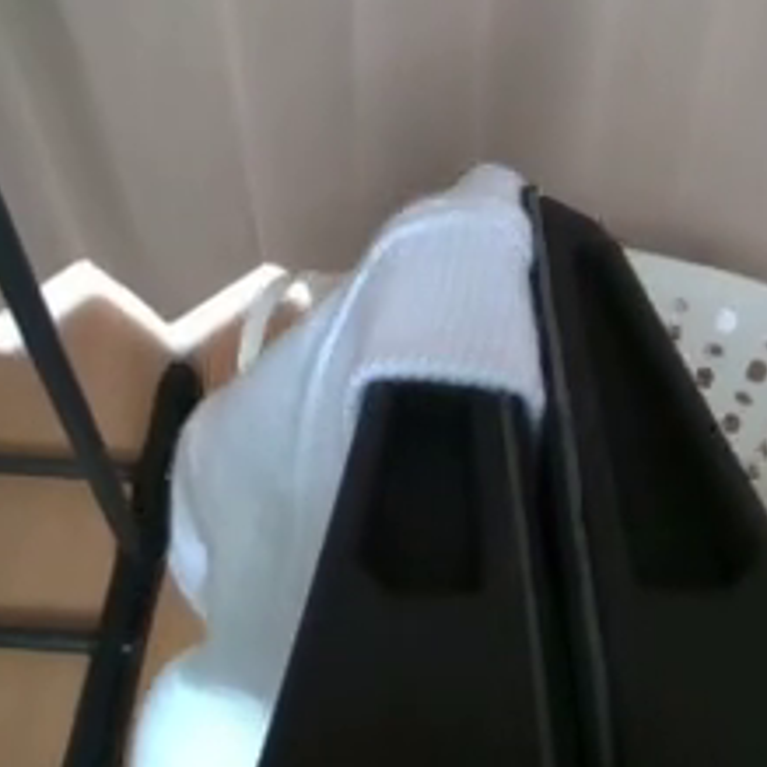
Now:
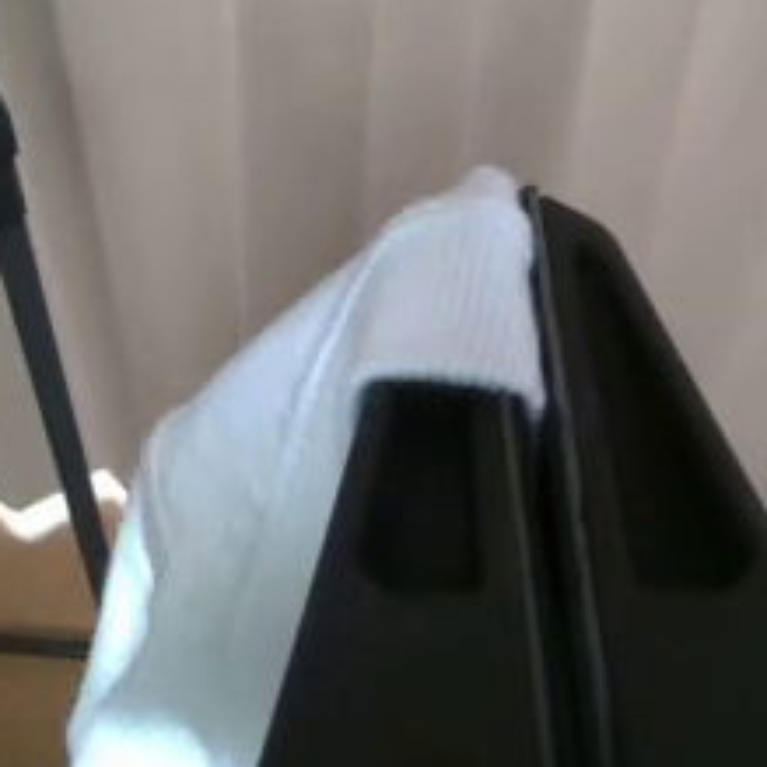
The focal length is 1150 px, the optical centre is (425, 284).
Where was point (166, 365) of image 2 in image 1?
[135, 113]
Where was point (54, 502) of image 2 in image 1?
hidden
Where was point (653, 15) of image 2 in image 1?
out of view
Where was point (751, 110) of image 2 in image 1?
out of view
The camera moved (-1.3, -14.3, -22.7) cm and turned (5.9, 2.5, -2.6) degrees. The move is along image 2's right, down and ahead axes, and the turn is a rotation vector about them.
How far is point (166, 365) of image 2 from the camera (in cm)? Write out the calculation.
Same point in image 1: (135, 113)
Lens distortion: small
Without the rotation = (135, 113) rotated by (-5.9, -2.5, 2.6) degrees = (90, 217)
Shift in y = 217 - 365 = -148 px
Pixels from centre = 217 - 284 = -67 px
Depth = (focal length × move down - pixels from centre × move ahead) / shift = (1150 × (-14.3) - (-67) × (-22.7)) / (-148) = (-16445 - 1520.9) / (-148) = -17965.9 / (-148) = 121.4 cm
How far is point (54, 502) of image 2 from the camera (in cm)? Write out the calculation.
Same point in image 1: hidden, so can't triangulate
Estimated depth ≈ 143.1 cm
